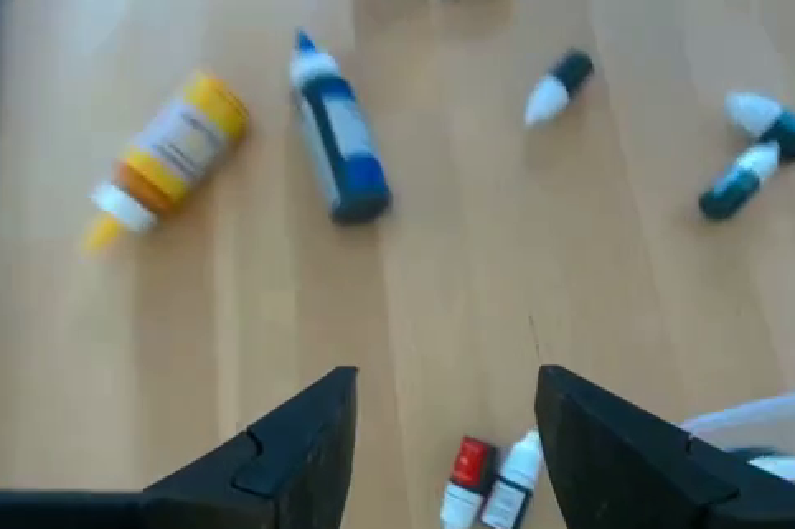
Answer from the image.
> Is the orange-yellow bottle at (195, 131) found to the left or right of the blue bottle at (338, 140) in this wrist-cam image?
Left.
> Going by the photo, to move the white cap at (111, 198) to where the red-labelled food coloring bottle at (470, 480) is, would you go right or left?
Right.
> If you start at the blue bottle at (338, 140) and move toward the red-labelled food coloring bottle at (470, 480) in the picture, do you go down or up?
Down.
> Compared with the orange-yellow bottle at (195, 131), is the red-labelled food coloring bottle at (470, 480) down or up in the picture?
Down.
